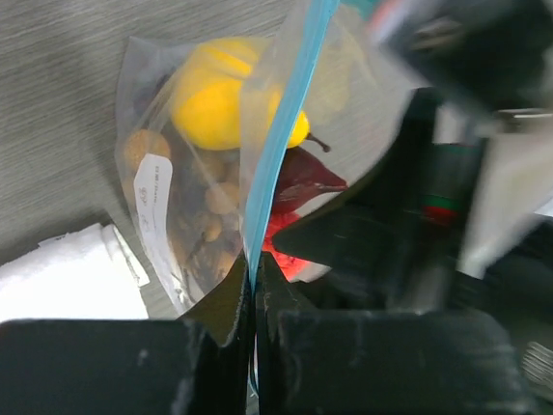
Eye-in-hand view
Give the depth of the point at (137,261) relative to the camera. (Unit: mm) 325 mm.
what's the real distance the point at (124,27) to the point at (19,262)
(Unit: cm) ~18.9 cm
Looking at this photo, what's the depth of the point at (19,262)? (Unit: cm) 26.0 cm from the camera.
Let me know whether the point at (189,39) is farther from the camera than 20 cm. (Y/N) Y
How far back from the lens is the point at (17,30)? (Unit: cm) The point at (17,30) sits about 25.4 cm away.
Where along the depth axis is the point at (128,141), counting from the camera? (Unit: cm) Roughly 29.8 cm.
